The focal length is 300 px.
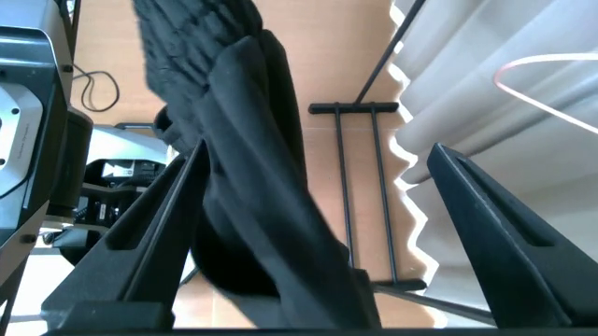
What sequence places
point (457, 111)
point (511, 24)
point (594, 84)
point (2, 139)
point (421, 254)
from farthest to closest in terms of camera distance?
1. point (421, 254)
2. point (457, 111)
3. point (511, 24)
4. point (594, 84)
5. point (2, 139)

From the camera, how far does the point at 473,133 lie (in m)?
0.867

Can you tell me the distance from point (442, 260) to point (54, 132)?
46.45 inches

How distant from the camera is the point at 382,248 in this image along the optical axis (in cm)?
119.9

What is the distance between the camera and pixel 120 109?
3.928 feet

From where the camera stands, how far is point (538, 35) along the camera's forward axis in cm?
63.6

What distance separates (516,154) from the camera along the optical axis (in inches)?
26.69

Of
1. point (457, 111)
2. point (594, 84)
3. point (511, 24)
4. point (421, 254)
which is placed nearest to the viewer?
point (594, 84)

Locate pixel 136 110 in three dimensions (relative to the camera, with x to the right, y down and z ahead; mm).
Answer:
(-650, -235, 1205)

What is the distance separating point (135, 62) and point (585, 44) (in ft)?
4.664

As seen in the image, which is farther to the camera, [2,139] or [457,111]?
[457,111]

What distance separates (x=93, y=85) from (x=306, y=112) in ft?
2.922

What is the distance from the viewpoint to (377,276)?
116.2cm

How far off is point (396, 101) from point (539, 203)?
0.842 m

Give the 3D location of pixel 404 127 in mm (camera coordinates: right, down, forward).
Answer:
(441, -172, 1245)

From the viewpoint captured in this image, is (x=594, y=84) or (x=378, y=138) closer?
(x=594, y=84)

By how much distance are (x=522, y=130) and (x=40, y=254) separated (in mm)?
1344

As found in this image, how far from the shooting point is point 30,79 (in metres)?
0.380

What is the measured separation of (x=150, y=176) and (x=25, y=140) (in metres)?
0.651

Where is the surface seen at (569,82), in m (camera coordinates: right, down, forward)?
(0.514, -0.163, 0.561)

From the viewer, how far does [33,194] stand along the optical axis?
36.4cm

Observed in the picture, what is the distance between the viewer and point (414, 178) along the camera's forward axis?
117.5cm

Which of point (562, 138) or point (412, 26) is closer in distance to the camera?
point (562, 138)
